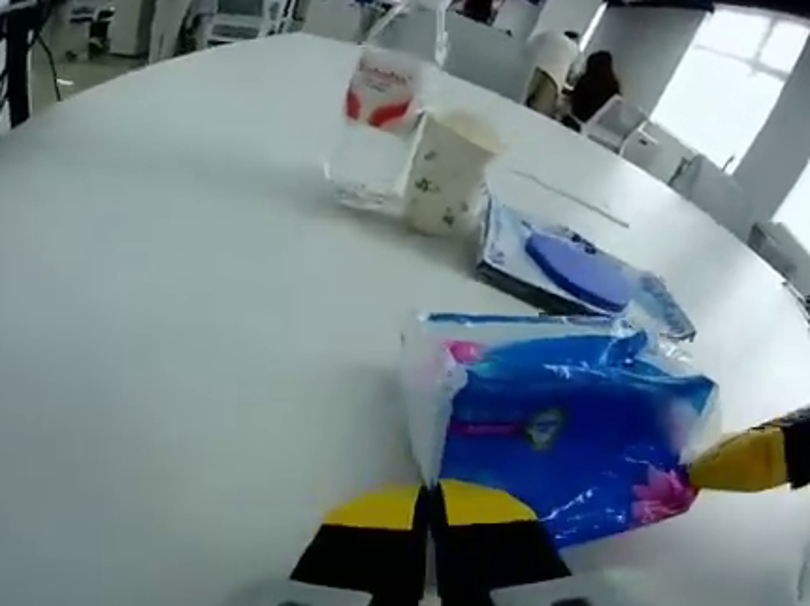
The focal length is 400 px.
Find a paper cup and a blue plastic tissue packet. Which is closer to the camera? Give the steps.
Paper cup: at (458, 143), depth ≈ 23.8 cm
Blue plastic tissue packet: at (571, 414), depth ≈ 13.3 cm
Comparison: 13.3 < 23.8
Closer: blue plastic tissue packet
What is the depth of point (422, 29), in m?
0.20
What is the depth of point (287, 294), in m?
0.20
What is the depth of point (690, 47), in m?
3.02
